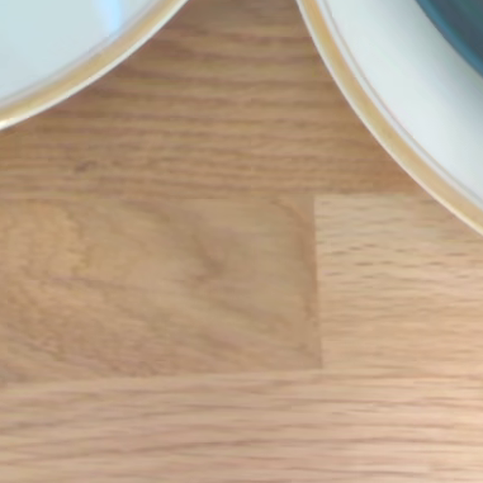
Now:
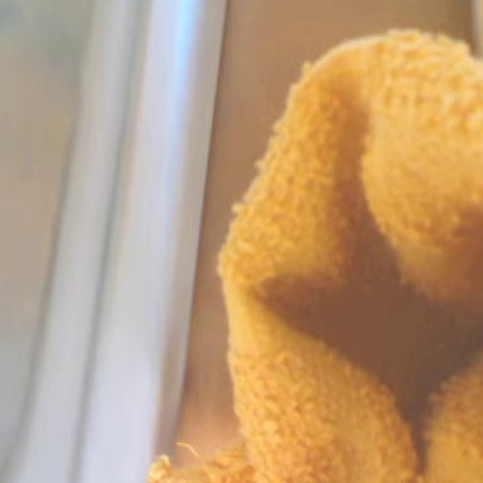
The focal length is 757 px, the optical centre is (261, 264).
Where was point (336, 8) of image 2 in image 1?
out of view
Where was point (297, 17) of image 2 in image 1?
out of view
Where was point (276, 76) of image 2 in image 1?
out of view
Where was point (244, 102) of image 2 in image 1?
out of view
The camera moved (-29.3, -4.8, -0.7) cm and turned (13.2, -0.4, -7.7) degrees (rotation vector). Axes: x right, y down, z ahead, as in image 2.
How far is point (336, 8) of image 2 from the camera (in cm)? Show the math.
Match in image 1: out of view, so can't triangulate
Estimated depth ≈ 25.9 cm
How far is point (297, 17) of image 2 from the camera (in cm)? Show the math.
Match in image 1: out of view, so can't triangulate
Estimated depth ≈ 25.8 cm
